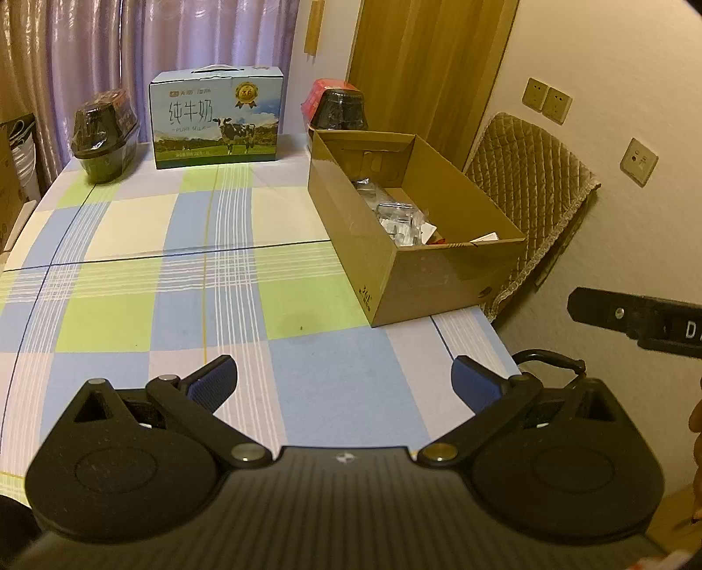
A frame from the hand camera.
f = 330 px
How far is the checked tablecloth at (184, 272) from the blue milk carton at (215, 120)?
Estimated: 35.4 centimetres.
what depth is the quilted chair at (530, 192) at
About 77.8 centimetres from the camera.
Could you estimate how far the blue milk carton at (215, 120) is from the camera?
58.3 centimetres or so.
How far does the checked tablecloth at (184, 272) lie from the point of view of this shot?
The checked tablecloth at (184, 272) sits about 43.3 centimetres away.
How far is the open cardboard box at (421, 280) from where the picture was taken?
37.8 centimetres or so.
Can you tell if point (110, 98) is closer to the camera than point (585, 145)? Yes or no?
yes
